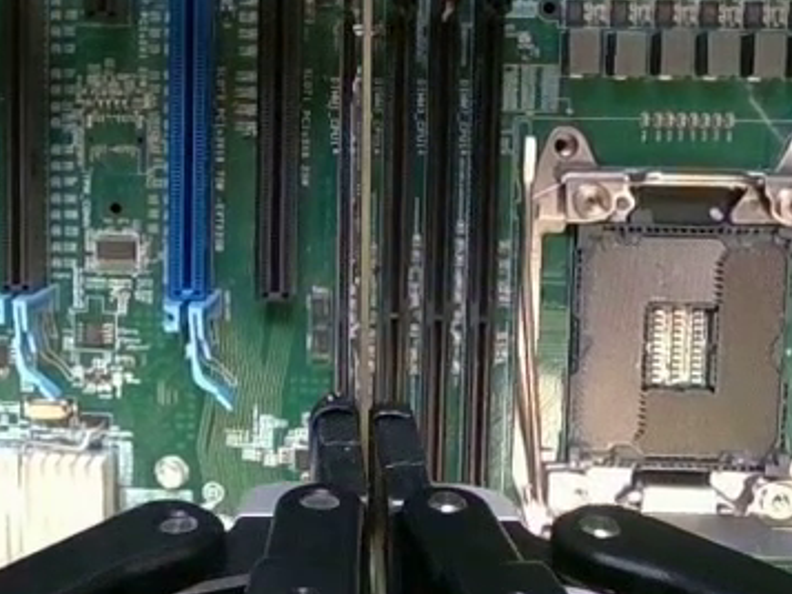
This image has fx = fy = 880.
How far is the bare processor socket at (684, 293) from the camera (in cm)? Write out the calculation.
Physical size ≈ 8.1 cm
Opposite edges: (679, 512), (687, 169)
Size in pixels = √((687 − 679)² + (512 − 169)²) = 343 px
Distance from the camera = focal length × physical size / size in pixels = 880 × 8.1 / 343 = 20.8 cm
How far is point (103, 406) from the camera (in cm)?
21.5
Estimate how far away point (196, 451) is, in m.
0.214
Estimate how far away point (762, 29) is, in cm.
19.7
